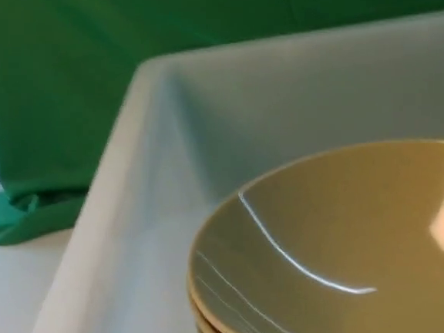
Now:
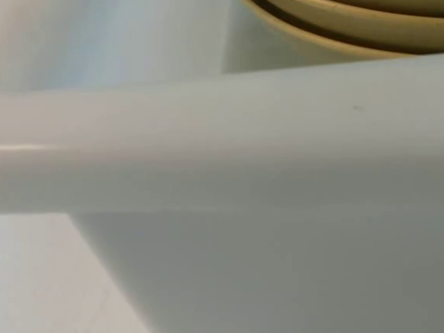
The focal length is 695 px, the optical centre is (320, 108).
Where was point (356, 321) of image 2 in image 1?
out of view
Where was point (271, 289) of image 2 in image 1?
out of view
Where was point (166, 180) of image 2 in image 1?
out of view
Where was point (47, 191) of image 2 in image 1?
out of view
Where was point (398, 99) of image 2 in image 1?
out of view
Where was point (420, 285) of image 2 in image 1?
out of view
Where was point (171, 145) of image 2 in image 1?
out of view
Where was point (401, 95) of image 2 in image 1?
out of view
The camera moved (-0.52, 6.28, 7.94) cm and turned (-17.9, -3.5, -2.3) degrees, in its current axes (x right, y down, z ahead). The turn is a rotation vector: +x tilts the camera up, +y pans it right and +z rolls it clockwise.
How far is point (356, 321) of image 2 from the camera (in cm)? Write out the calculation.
Match in image 1: out of view, so can't triangulate
Depth by eye ~ 20.5 cm
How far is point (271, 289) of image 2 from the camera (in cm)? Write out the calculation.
Match in image 1: out of view, so can't triangulate
Depth by eye ~ 19.6 cm
